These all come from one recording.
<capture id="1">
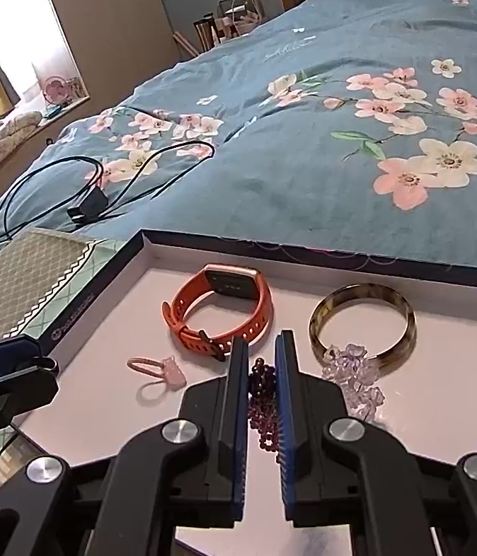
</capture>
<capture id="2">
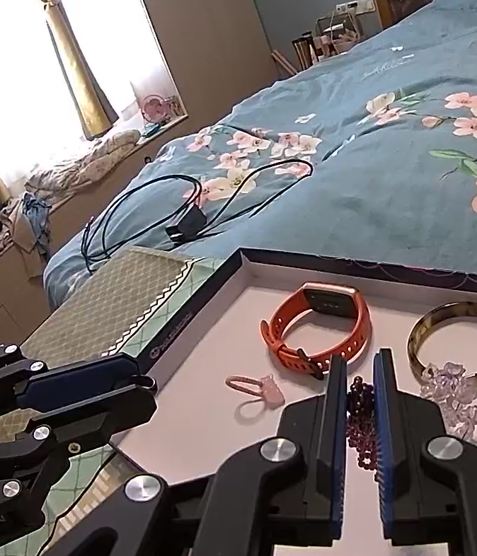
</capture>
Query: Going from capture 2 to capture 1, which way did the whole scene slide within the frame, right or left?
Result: Left
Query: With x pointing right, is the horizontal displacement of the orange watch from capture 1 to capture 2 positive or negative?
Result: Positive
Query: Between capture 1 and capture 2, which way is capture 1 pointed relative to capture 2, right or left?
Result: Right
